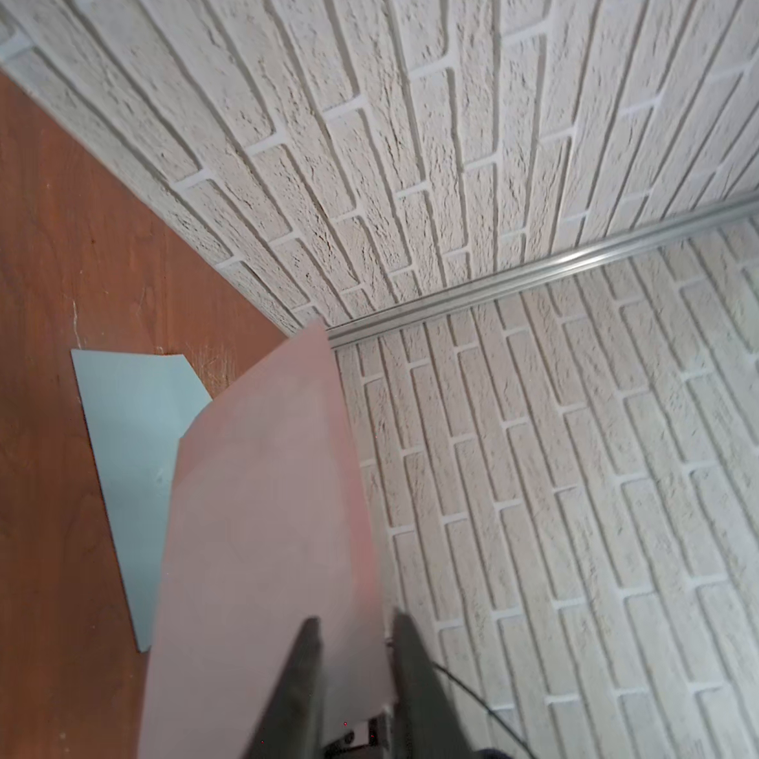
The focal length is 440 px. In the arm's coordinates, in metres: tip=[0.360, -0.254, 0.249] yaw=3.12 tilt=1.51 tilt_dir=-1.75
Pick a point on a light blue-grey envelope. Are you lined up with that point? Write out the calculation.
Light blue-grey envelope: at (143, 393)
Spot straight below the gripper: (278, 656)
Error right in the picture: about 0.063 m, ignoring height (the point only appears left of the landing spot because of the viewpoint)
Error up in the picture: about 0.271 m
Picture right, in the arm's axes = (cos(yaw), sin(yaw)) = (cos(3.12), sin(3.12)) = (-1.000, 0.022)
Picture up, in the arm's axes = (-sin(yaw), cos(yaw)) = (-0.022, -1.000)
Move = error right * picture right + error up * picture up = 0.063 * (-1.000, 0.022) + 0.271 * (-0.022, -1.000) = (-0.069, -0.270) m
New position = tip + move = (0.360, -0.254) + (-0.069, -0.270) = (0.291, -0.524) m
Distance to move = sqrt((-0.069)^2 + (-0.270)^2) = 0.279 m
Lined up (within 0.02 m)? 0.279 >= 0.02, so no
